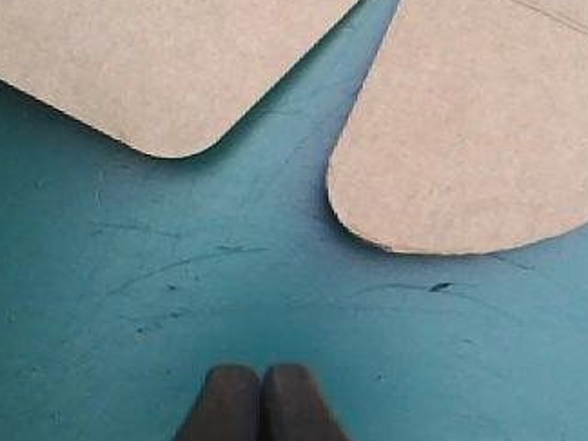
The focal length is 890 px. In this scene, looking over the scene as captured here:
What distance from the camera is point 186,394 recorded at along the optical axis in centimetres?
23.6

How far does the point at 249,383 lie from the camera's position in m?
0.112

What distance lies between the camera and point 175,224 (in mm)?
239

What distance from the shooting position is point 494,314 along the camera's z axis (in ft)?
0.748

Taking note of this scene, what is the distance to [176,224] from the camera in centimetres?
23.9

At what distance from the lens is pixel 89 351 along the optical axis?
9.37 inches

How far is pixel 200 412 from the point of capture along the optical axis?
0.103 m

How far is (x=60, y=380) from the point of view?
0.780 feet

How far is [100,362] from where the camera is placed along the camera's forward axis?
0.780 ft
